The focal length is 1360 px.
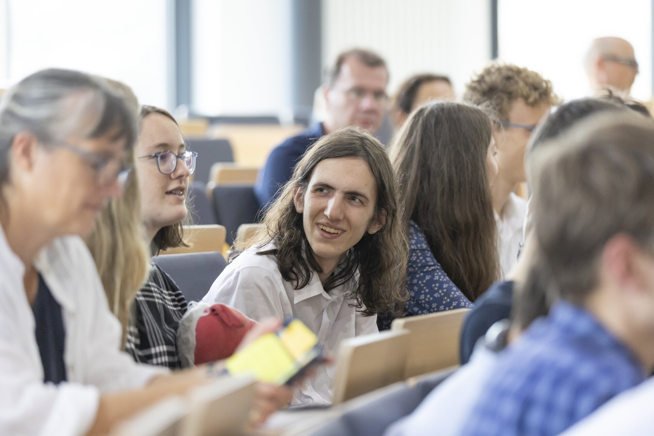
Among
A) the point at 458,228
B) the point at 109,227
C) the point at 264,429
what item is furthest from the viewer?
the point at 458,228

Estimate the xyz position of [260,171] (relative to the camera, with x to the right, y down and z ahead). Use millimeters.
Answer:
(-404, -278, 8195)

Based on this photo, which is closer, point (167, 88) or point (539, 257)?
point (539, 257)

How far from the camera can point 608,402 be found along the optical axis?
156cm

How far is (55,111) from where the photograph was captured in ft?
7.05

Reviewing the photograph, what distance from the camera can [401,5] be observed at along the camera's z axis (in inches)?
629

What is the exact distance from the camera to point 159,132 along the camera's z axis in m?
4.05

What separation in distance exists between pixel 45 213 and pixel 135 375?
454 mm

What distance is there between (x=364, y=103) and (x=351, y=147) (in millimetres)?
4039

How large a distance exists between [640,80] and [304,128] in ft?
13.4

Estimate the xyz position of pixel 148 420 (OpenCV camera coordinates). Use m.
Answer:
(-0.20, 0.22, 1.51)

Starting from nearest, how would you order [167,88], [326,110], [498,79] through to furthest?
[498,79] < [326,110] < [167,88]

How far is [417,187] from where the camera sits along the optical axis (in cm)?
447

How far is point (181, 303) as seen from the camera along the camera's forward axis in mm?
3414

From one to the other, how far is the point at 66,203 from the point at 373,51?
21.0 feet

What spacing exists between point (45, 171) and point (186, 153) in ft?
7.01

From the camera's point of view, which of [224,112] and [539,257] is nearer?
[539,257]

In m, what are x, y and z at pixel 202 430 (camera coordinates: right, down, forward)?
(-0.15, 0.25, 1.63)

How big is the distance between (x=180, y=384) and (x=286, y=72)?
13.8 m

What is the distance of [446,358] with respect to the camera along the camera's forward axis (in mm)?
2924

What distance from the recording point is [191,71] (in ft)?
49.8

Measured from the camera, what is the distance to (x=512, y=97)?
542cm

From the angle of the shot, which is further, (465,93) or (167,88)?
(167,88)
